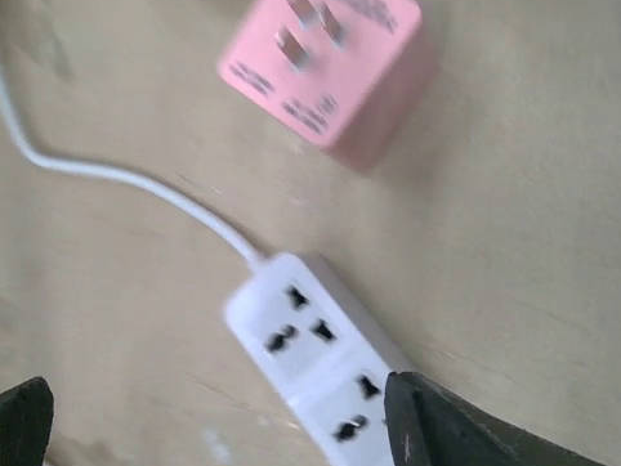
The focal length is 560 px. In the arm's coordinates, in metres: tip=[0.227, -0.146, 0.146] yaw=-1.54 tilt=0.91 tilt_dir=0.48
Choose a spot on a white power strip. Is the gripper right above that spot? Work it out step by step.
White power strip: pixel (321, 348)
Spot straight below the gripper: (352, 341)
Error right in the picture ≈ -0.014 m
Error up in the picture ≈ -0.004 m
Picture right, in the arm's axes = (cos(yaw), sin(yaw)) = (cos(-1.54), sin(-1.54)) = (0.031, -1.000)
Picture up, in the arm's axes = (-sin(yaw), cos(yaw)) = (1.000, 0.031)
Move = error right * picture right + error up * picture up = -0.014 * (0.031, -1.000) + (-0.004) * (1.000, 0.031) = (-0.004, 0.014) m
New position = tip + move = (0.227, -0.146) + (-0.004, 0.014) = (0.223, -0.132) m
Distance to move = sqrt((-0.004)^2 + 0.014^2) = 0.015 m
Lined up (within 0.02 m)? 0.015 < 0.02, so yes
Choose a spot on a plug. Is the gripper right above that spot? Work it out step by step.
Plug: pixel (329, 54)
Spot straight below the gripper: (352, 341)
Error right in the picture ≈ 0.001 m
Error up in the picture ≈ 0.110 m
Picture right, in the arm's axes = (cos(yaw), sin(yaw)) = (cos(-1.54), sin(-1.54)) = (0.031, -1.000)
Picture up, in the arm's axes = (-sin(yaw), cos(yaw)) = (1.000, 0.031)
Move = error right * picture right + error up * picture up = 0.001 * (0.031, -1.000) + 0.110 * (1.000, 0.031) = (0.110, 0.002) m
New position = tip + move = (0.227, -0.146) + (0.110, 0.002) = (0.337, -0.144) m
Distance to move = sqrt(0.110^2 + 0.002^2) = 0.110 m
Lined up (within 0.02 m)? 0.110 >= 0.02, so no
